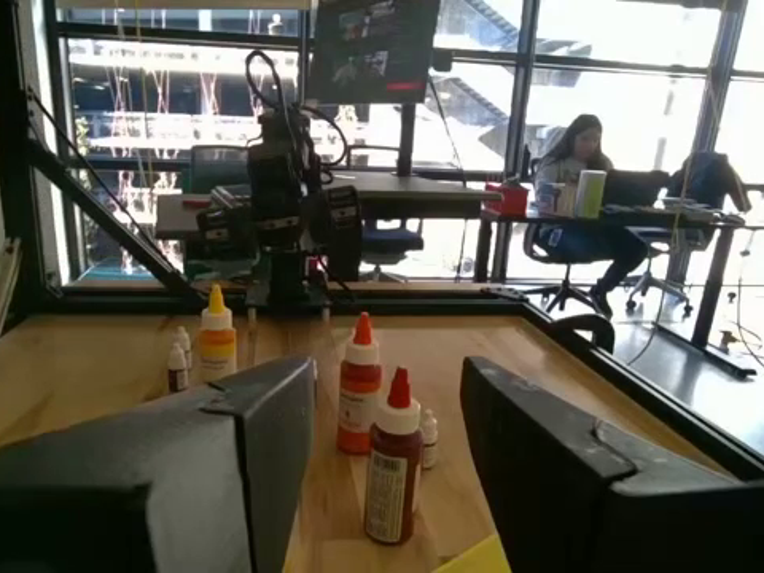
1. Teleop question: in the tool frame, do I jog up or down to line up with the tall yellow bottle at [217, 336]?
Down
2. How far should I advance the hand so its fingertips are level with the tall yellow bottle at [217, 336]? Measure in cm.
33.6 centimetres
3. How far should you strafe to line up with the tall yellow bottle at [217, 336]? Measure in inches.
Left by 5.1 inches
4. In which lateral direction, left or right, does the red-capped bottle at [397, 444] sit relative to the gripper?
Right
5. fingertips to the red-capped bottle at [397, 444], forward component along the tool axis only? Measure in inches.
6.6 inches
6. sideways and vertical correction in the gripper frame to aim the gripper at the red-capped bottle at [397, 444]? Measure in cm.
Right by 2.1 centimetres, down by 14.7 centimetres
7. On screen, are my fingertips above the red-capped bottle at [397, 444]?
Yes
